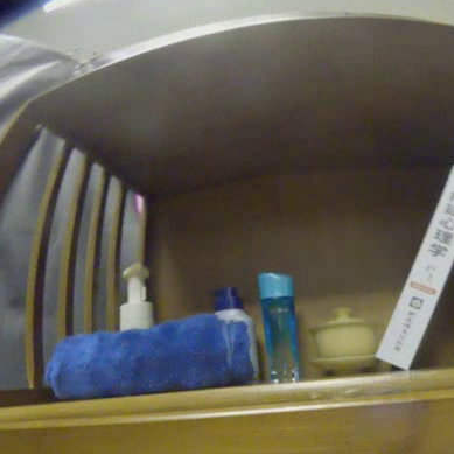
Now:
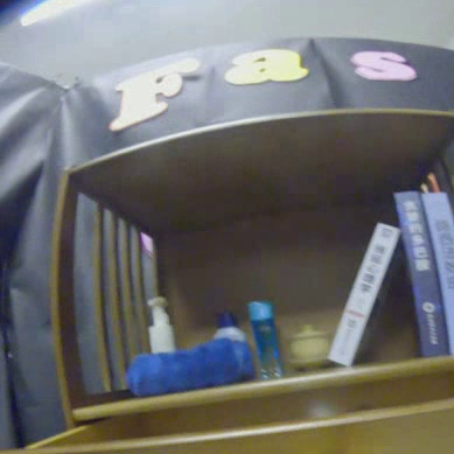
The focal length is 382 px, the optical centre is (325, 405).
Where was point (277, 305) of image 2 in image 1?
[301, 281]
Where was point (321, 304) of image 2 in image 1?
[366, 284]
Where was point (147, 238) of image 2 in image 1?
[136, 197]
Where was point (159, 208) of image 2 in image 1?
[146, 149]
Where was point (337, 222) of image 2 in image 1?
[387, 183]
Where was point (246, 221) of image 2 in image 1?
[267, 178]
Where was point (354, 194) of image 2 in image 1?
[410, 147]
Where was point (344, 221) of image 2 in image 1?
[397, 182]
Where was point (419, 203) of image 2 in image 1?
out of view
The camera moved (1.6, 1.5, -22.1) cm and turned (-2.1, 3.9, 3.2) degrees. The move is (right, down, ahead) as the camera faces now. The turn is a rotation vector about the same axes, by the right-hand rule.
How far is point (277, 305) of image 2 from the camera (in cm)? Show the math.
In image 1: (301, 281)
Lens distortion: too large to triangulate
Depth by eye ~ 72.5 cm
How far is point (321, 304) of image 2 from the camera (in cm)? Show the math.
In image 1: (366, 284)
Lens distortion: too large to triangulate
Depth by eye ~ 72.6 cm
